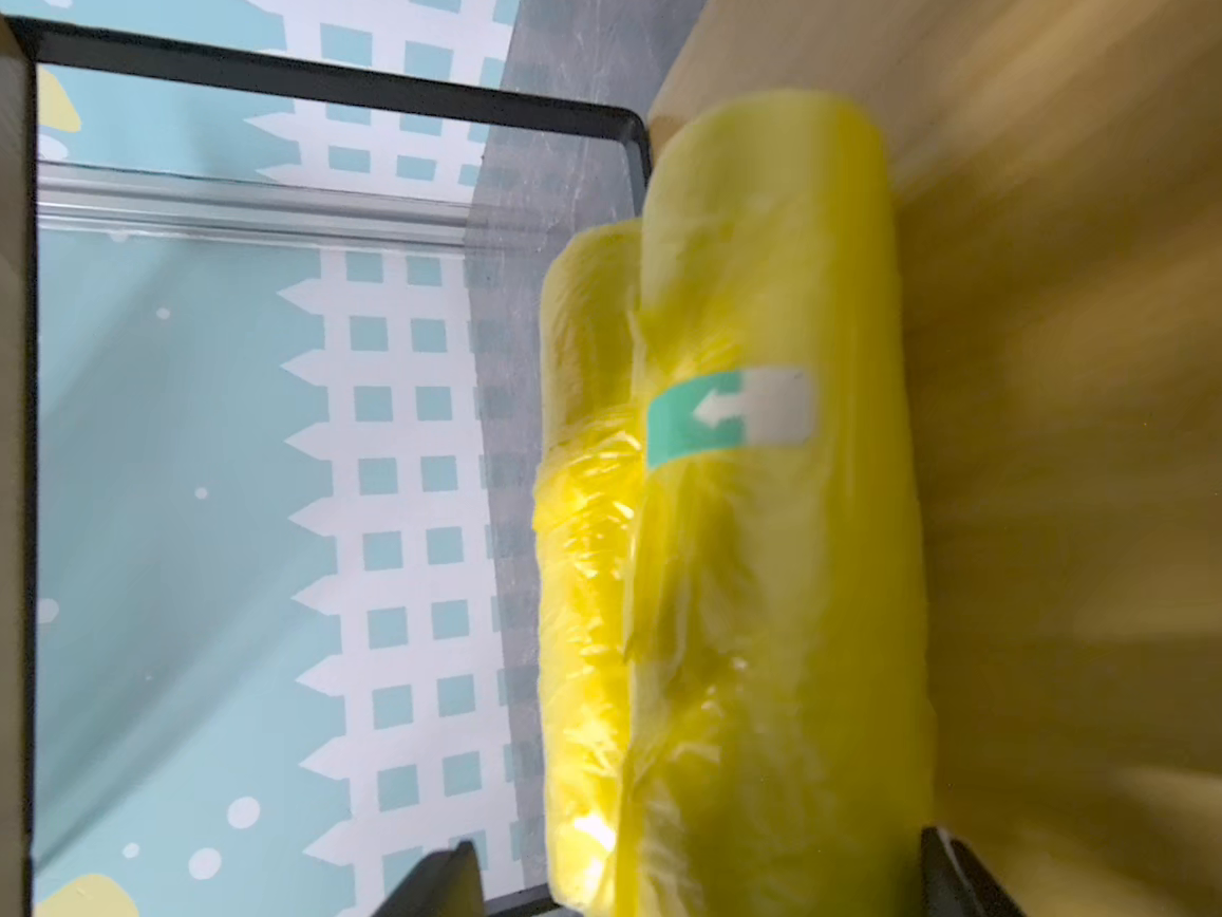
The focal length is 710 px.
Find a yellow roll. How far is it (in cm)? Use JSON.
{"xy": [773, 602], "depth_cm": 9.1}
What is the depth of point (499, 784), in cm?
60.5
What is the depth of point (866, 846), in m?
0.087
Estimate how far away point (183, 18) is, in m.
0.428
